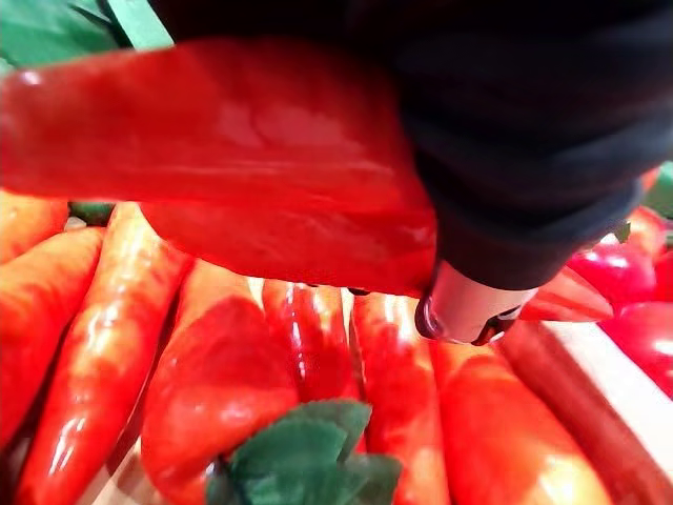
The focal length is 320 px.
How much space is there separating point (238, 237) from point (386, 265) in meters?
0.04

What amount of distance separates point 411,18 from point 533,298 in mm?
86

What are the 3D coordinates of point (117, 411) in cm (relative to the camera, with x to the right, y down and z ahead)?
(-8.7, 5.7, 12.1)

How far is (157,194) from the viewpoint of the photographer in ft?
0.22

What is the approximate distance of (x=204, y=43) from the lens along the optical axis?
55 mm

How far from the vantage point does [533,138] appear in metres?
0.05

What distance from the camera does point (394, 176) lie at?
2.37 inches

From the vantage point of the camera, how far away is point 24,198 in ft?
0.54

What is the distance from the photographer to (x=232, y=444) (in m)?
0.10

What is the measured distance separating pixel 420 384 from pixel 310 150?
0.12 metres

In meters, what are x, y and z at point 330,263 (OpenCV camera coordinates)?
(-0.004, 0.000, 0.089)

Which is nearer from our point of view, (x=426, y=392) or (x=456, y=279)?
(x=456, y=279)

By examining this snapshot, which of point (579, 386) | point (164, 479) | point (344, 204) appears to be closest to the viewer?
point (344, 204)

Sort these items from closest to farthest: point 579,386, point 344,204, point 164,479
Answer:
point 344,204
point 164,479
point 579,386

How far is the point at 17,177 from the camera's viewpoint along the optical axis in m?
0.06

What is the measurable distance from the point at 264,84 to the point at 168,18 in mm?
26

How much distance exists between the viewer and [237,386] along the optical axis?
0.11 meters

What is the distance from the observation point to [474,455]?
12.2 centimetres

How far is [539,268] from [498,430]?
91mm

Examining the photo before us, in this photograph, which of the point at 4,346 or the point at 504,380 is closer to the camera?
the point at 4,346

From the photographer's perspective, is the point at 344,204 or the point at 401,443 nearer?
the point at 344,204

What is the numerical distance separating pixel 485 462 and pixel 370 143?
0.12 metres

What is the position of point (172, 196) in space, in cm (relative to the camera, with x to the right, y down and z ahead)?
(-3.6, -1.4, 6.7)
